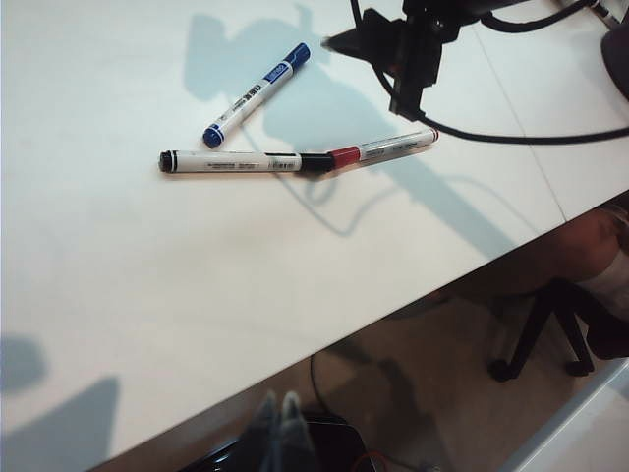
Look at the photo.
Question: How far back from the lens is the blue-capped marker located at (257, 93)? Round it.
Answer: 0.38 m

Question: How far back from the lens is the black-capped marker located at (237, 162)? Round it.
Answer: 0.35 m

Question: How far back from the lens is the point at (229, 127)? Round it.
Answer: 0.36 m

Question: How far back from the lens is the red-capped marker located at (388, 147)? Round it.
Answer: 0.43 m

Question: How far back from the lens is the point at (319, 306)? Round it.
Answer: 0.36 m

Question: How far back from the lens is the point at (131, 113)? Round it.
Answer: 0.34 m

